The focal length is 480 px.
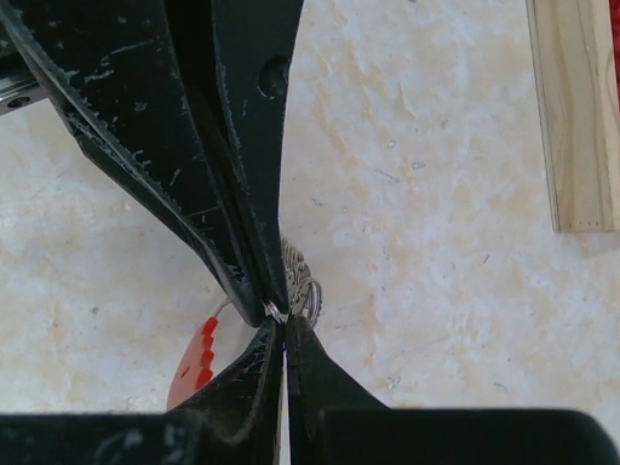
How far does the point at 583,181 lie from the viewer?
1.157ft

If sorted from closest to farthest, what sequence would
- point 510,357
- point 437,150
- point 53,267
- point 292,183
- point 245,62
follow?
point 245,62
point 53,267
point 292,183
point 437,150
point 510,357

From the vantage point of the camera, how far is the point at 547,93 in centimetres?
36.8

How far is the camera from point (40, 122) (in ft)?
0.834

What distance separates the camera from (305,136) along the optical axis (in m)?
0.308

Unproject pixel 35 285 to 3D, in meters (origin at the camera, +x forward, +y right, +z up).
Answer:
(0.253, -0.150, -0.029)

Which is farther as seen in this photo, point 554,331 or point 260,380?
point 554,331

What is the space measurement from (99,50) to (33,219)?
0.220 meters

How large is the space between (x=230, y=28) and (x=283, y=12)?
0.41 inches

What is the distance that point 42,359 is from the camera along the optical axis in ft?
0.832

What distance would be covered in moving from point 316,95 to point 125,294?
0.171 metres

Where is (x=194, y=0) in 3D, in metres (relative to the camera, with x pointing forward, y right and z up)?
(0.074, -0.018, 0.036)

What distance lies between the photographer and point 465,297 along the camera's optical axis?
354 mm

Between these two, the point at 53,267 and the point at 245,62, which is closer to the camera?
the point at 245,62

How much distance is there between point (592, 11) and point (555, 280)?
0.196 meters

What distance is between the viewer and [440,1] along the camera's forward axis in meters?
0.344

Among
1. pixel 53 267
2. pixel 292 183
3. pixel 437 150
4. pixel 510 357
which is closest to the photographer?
pixel 53 267

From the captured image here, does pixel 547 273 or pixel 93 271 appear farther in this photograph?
pixel 547 273

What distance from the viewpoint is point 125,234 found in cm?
26.9

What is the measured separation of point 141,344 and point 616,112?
34.9cm

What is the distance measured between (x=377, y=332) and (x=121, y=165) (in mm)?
233

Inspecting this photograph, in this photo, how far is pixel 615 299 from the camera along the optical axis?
1.347 feet

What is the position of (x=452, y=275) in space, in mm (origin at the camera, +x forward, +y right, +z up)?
(349, 104, -32)
